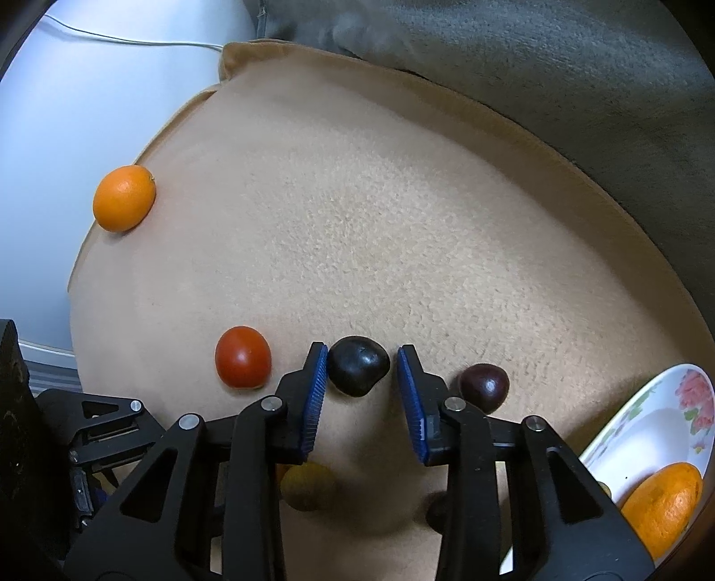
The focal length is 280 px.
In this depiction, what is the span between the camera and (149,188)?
200 millimetres

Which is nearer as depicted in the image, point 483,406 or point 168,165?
point 483,406

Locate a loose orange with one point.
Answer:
[124,197]

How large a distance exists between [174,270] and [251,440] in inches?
6.58

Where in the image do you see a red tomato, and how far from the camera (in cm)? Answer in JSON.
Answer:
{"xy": [242, 356], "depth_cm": 11.9}

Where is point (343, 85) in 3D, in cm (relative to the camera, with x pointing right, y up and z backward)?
(-1.1, 16.1, -18.2)

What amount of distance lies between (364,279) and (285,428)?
8.5 cm

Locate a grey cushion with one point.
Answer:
(536, 67)

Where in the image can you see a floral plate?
(647, 429)

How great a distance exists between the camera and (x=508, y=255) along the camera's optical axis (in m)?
0.123

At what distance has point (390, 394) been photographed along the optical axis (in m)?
0.121

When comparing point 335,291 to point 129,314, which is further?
point 129,314

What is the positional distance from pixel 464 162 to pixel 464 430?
13.8cm

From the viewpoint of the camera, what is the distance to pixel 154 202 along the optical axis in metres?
0.209

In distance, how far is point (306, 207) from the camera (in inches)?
6.25

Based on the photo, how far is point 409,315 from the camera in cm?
12.9

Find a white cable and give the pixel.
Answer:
(133, 41)

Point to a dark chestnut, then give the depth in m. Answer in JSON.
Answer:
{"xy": [357, 366], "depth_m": 0.112}

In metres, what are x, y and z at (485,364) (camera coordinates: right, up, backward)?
(0.055, -0.035, -0.107)

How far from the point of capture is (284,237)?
0.157 metres

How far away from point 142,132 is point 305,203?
0.267 metres

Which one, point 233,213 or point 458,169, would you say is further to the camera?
point 233,213

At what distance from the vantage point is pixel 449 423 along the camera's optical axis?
0.072 metres
